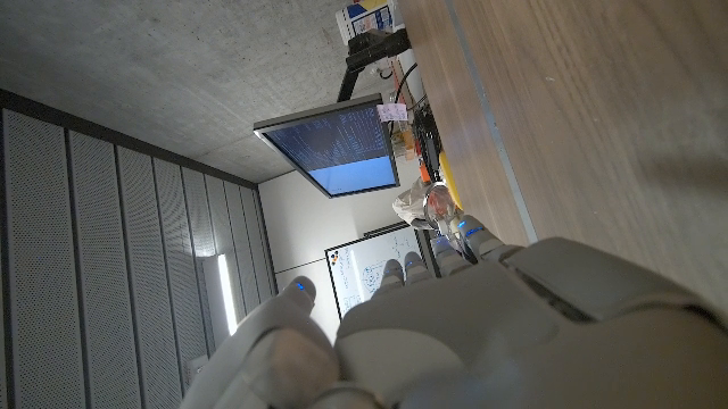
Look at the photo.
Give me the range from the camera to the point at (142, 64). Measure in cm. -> 107.7 cm
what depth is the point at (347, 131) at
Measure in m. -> 0.739 m
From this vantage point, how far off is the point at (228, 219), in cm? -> 203.0 cm
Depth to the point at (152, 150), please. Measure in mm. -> 1591 mm
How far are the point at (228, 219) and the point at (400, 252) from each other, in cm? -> 139.9 cm
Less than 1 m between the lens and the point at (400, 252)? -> no
